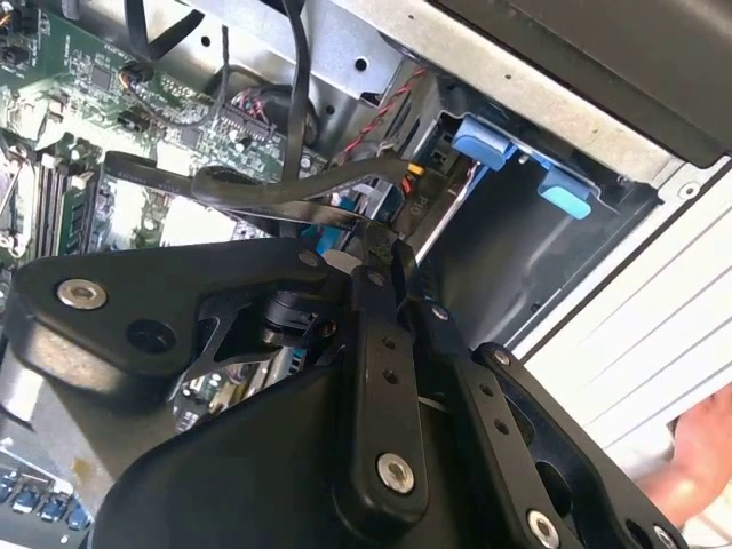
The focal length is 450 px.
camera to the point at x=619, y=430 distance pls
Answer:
17.0 inches
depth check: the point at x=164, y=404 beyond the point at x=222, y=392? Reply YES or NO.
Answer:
NO
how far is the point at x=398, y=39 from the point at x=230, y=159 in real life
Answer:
8.1 inches
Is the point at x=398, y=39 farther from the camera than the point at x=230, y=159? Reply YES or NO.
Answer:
NO
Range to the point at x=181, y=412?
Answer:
16.6 inches
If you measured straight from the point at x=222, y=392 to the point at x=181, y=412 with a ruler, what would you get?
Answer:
2.1 inches
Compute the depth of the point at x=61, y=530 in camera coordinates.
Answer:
13.0 inches
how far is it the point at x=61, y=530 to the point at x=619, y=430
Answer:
19.0 inches
